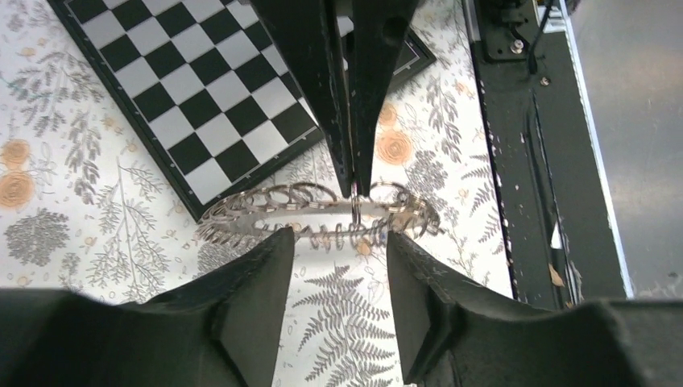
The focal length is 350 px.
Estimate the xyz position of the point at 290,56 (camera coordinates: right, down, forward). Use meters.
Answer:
(-0.016, -0.042, 0.104)

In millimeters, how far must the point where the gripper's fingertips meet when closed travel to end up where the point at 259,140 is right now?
245

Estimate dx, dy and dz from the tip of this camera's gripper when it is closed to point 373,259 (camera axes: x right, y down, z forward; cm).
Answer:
(3.4, 4.7, 21.9)

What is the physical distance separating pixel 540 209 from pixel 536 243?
1.52 inches

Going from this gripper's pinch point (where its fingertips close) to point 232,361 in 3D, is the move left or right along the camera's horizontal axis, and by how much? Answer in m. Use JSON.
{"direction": "left", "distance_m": 0.021}

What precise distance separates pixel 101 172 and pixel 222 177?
140 millimetres

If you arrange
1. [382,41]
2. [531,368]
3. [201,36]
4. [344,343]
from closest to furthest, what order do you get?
[531,368] < [382,41] < [344,343] < [201,36]

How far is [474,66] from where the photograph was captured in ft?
1.373

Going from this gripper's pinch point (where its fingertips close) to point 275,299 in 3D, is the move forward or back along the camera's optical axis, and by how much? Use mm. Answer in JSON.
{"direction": "back", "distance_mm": 34}

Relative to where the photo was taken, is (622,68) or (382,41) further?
(622,68)

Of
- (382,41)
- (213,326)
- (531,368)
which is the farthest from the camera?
(382,41)

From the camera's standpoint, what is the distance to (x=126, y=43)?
379mm

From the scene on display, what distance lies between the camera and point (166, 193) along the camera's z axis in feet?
1.219

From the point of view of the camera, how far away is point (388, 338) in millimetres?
354

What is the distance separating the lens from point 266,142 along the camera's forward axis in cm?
36.5

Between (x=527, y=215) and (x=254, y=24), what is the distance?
0.374 metres

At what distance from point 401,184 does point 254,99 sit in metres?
0.184

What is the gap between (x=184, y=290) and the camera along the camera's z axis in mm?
84

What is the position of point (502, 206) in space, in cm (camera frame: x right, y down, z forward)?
(17.8, 1.1, 38.5)

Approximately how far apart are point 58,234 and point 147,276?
0.106 m

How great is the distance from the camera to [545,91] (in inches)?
16.16

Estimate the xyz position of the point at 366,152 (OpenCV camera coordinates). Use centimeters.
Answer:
(0.9, -1.7, 13.4)

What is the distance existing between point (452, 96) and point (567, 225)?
0.638 feet

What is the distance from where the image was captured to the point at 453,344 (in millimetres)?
60

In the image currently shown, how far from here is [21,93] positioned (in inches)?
15.15

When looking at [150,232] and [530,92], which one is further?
[530,92]

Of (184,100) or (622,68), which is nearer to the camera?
(184,100)
